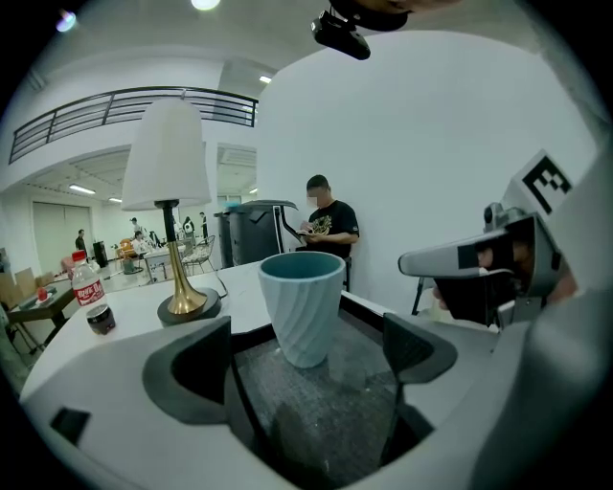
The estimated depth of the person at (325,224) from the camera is 114.2 centimeters.
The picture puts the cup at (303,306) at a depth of 10.6 centimeters.
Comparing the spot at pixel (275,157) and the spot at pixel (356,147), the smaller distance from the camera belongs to the spot at pixel (356,147).
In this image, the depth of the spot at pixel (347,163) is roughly 116.9 centimeters.
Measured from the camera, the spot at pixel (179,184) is 15.4 centimeters away.
